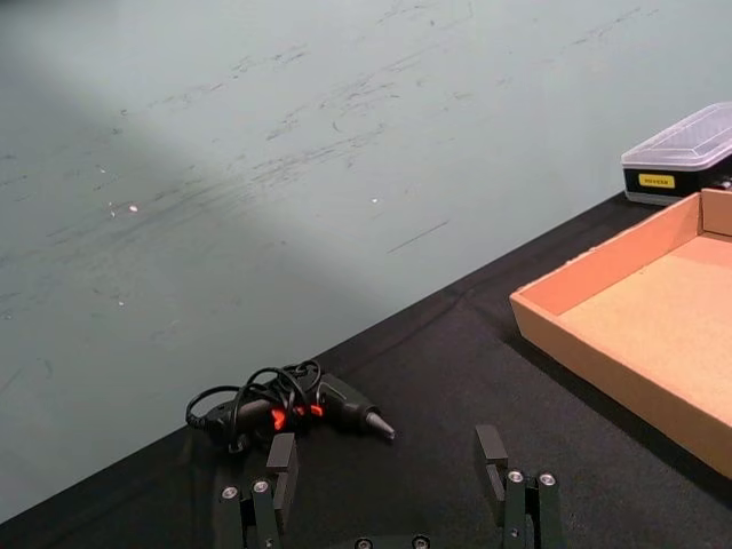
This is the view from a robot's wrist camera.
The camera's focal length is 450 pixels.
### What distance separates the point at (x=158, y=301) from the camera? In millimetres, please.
approximately 641 millimetres

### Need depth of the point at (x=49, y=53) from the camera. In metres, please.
approximately 0.526 metres

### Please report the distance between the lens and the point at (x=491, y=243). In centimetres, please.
approximately 78.2 centimetres

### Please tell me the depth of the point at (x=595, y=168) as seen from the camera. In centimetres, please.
approximately 80.1 centimetres

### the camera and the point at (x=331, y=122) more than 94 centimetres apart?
nope

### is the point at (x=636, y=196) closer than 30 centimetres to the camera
nope

